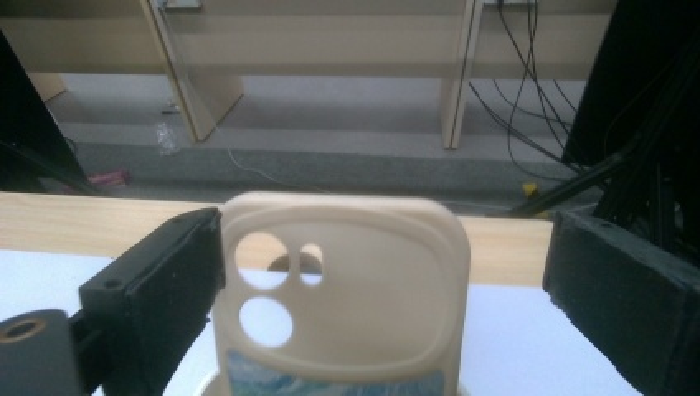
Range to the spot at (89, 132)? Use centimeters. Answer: ~184.7 centimeters
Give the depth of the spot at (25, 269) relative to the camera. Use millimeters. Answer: ~301 millimeters
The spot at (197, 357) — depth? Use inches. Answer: ~9.4 inches
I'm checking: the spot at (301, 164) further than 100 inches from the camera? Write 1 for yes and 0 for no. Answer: 0
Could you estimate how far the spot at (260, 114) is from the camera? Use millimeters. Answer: ~1947 millimeters
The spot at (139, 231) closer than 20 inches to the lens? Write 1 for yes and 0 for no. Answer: 1
